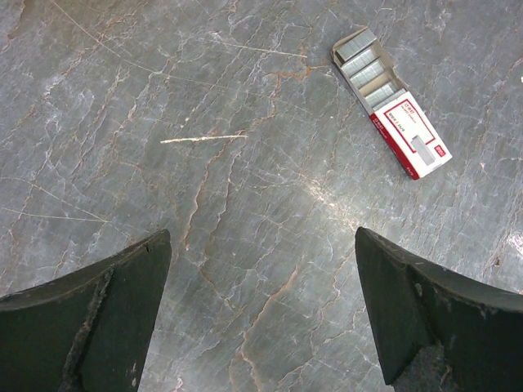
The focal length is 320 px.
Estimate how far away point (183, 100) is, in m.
0.262
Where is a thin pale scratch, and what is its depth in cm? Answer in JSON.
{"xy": [227, 136], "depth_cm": 26.4}
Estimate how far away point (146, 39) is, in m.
0.262
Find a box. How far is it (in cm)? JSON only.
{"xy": [365, 65], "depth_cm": 28.5}
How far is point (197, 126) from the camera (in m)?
0.262
